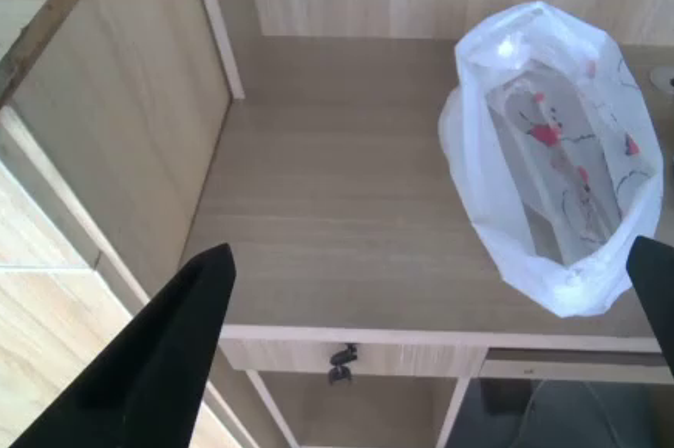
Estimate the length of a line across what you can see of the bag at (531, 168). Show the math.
Actual size ≈ 18.8 cm
Opposite edges: (460, 193), (651, 127)
Apparent size = √((651 - 460)² + (193 - 127)²) = 202 px
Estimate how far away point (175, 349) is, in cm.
9.6
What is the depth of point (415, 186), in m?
0.579
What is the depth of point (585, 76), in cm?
56.2
